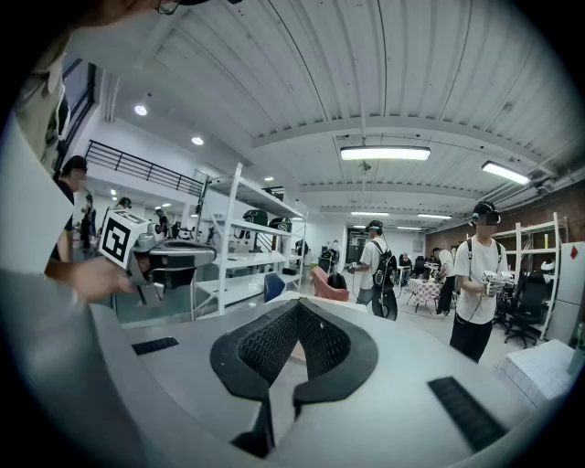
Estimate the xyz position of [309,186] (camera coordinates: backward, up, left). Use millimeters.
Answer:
(-3725, 1281, -317)

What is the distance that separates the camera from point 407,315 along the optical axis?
2211mm

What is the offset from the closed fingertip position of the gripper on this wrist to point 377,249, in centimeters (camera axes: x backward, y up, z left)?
(-156.8, -16.1, -104.9)

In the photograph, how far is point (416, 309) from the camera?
2.30 m

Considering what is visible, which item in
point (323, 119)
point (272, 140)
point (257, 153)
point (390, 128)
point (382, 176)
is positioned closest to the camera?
point (390, 128)

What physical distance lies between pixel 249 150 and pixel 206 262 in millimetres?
2544

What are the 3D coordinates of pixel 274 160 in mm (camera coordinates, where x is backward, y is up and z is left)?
(-2733, 1551, 498)

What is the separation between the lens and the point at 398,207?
435.6 cm

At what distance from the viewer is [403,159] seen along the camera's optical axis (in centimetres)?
195.7

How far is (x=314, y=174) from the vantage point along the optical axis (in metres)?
3.13

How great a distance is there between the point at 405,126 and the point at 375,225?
4.381ft

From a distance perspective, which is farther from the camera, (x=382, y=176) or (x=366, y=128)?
(x=382, y=176)

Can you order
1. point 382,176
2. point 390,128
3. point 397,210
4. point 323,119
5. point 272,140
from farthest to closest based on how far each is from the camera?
point 397,210 > point 382,176 > point 272,140 > point 323,119 > point 390,128

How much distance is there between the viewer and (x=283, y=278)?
2.59 meters

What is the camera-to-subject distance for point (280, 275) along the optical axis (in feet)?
8.95

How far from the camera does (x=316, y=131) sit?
5.167ft

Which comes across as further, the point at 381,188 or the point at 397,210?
the point at 397,210

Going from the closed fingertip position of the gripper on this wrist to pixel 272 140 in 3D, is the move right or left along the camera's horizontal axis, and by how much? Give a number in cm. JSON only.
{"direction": "left", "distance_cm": 37.6}

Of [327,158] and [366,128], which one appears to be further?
[327,158]

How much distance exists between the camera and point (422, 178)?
2318mm

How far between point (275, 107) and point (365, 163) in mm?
1484

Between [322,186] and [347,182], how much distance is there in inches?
26.74

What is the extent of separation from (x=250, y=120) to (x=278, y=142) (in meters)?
0.53

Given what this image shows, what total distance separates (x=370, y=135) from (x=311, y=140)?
92.3 centimetres

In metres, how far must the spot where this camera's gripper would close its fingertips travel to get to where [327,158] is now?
2.84

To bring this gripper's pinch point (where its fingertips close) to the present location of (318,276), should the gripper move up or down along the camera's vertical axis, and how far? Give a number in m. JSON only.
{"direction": "down", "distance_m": 0.698}

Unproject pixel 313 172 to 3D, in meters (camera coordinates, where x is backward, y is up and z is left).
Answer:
(-3.071, 1.420, -0.352)
